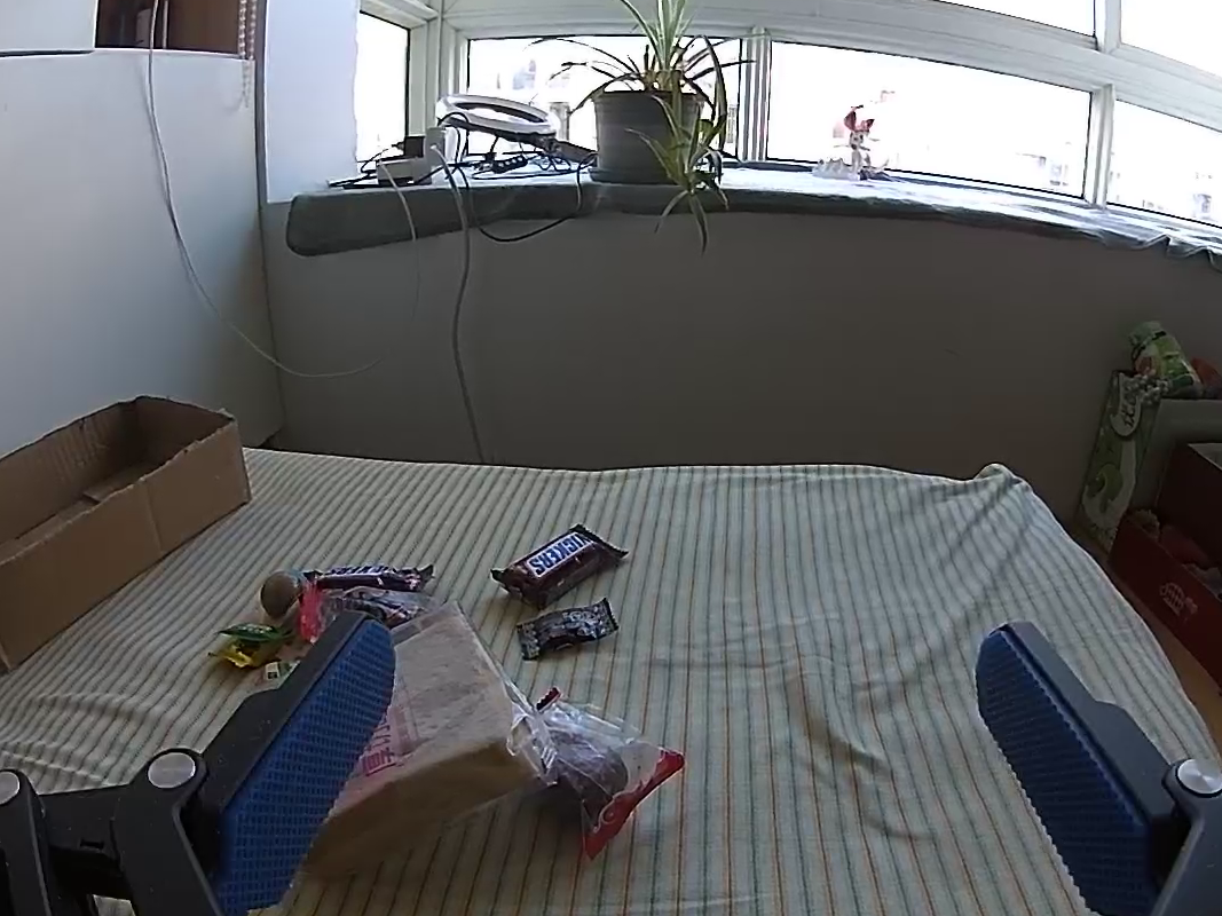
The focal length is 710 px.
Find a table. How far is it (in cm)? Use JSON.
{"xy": [850, 615], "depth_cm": 37.5}
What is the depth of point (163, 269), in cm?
61.0
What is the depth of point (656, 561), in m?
0.423
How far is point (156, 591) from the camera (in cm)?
34.6
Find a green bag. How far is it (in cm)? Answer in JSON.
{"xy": [1167, 360], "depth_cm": 77.7}
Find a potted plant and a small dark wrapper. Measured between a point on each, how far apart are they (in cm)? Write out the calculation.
Potted plant: pixel (654, 121), depth ≈ 78.4 cm
Small dark wrapper: pixel (569, 628), depth ≈ 35.0 cm
Difference across the image ≈ 46.2 cm
Depth difference = 78.4 - 35.0 = 43.4 cm
Total distance = sqrt(difference across the image^2 + depth difference^2) = sqrt(46.2^2 + 43.4^2) = 63.4 cm
